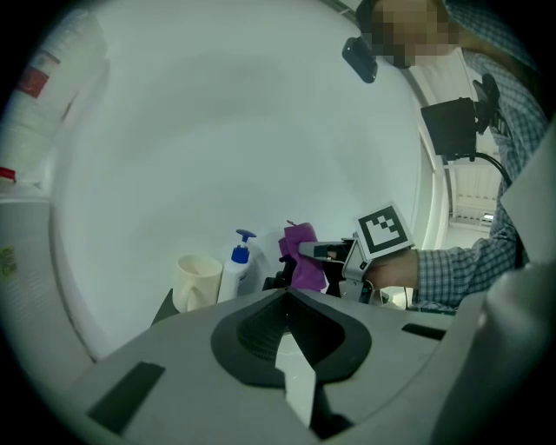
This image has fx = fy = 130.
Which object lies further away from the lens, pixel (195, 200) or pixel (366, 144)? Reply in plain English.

It would be pixel (366, 144).

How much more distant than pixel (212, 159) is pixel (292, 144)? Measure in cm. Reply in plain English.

Roughly 5.4 cm.

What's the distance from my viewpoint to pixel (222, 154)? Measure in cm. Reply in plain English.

23.2 cm, roughly.

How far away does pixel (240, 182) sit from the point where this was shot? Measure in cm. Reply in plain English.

Around 25.4 cm.

